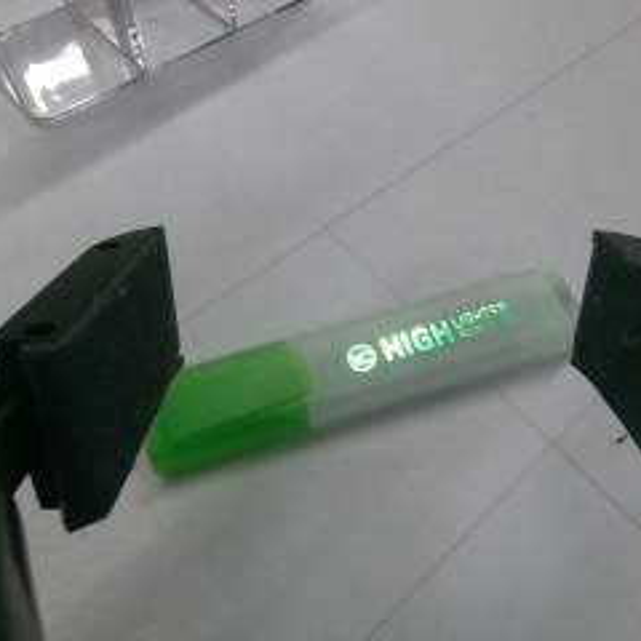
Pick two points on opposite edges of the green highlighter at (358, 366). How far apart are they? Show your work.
Actual size ≈ 2.4 cm
Edge pixels: (345, 323), (372, 410)
Size in the image = sqrt((372 - 345)^2 + (410 - 323)^2) = 91 px
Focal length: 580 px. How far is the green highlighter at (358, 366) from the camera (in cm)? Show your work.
Distance = focal length * actual size / size in the image = 580 * 2.4 / 91 = 15.3 cm
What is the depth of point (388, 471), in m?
0.15
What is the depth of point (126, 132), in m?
0.20
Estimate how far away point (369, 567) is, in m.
0.14
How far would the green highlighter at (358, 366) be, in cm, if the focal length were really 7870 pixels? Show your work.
Distance = focal length * actual size / size in the image = 7870 * 2.4 / 91 = 207.6 cm
